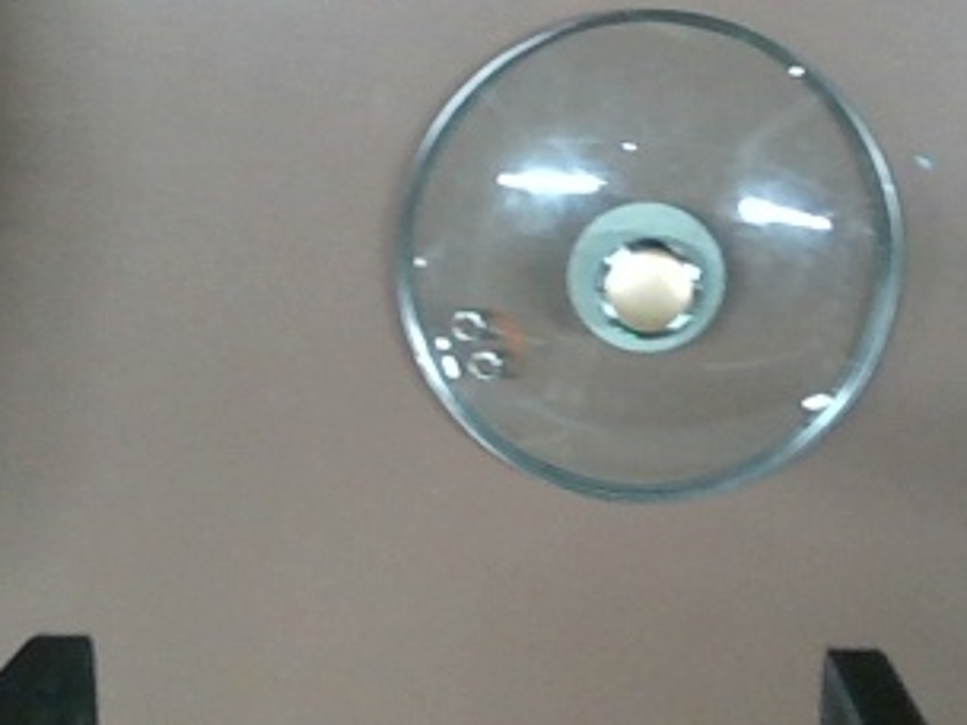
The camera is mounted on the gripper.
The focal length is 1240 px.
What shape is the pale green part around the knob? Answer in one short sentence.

It is a round ring.

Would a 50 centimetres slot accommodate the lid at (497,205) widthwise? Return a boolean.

true

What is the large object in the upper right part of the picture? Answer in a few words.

A clear glass pot lid

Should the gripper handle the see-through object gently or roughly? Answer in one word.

Gently

